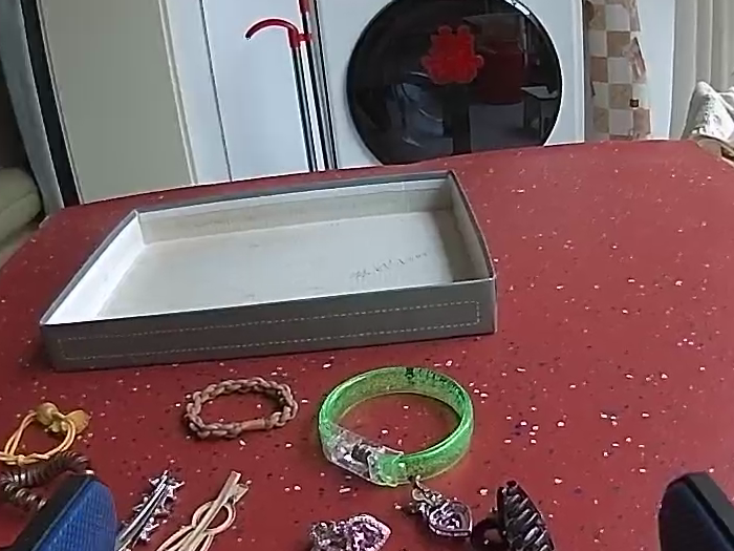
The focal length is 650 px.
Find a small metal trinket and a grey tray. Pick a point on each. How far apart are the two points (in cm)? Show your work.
Small metal trinket: at (351, 539), depth ≈ 24.2 cm
Grey tray: at (305, 265), depth ≈ 47.9 cm
Offset across the image ≈ 12.8 cm
Depth offset = 47.9 - 24.2 = 23.7 cm
Distance = sqrt(offset across the image^2 + depth offset^2) = sqrt(12.8^2 + 23.7^2) = 26.9 cm
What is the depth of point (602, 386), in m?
0.324
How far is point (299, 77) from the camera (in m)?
1.208
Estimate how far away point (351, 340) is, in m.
0.380
